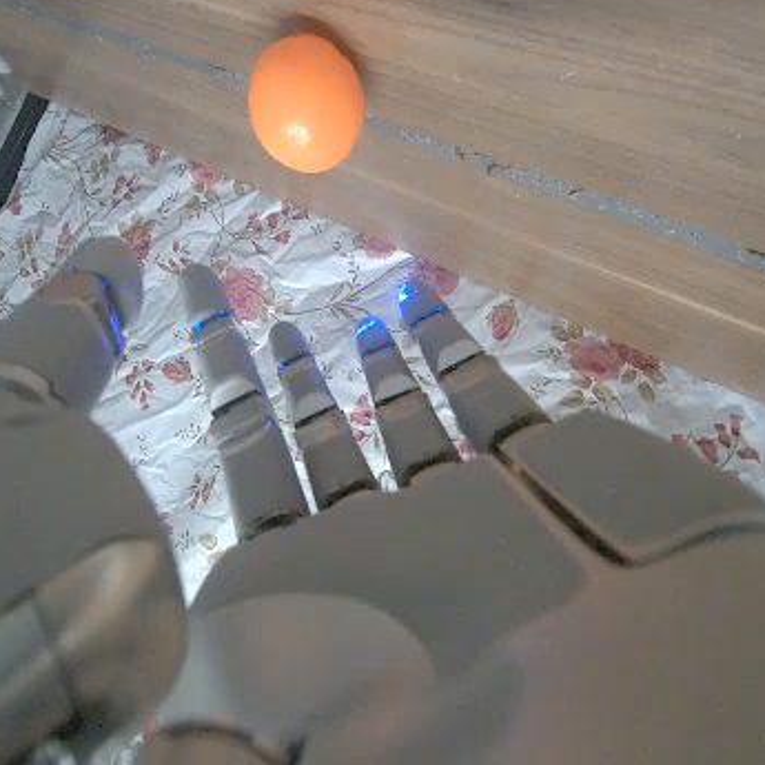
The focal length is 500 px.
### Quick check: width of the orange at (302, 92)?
Approximately 0.07 m.

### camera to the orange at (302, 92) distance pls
It's roughly 0.30 m from the lens.

